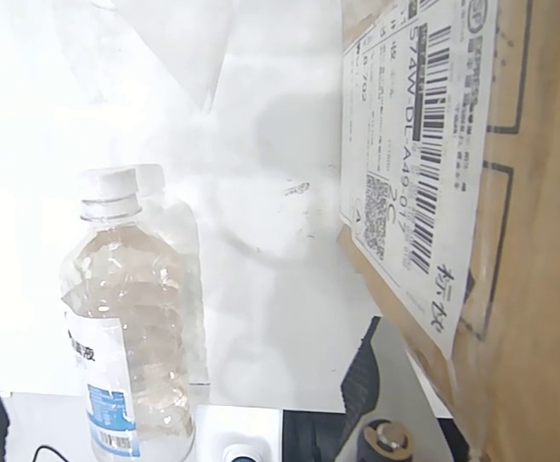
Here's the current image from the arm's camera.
- Is the gap between the camera and pixel column 274, row 295 smaller than 100 mm? True or false?
= False
- Is the gap between the camera and pixel column 421, row 419 smaller than 180 mm? True or false?
= True
- Is the gap between the camera and pixel column 205, row 438 smaller than 1000 mm? True or false?
= True
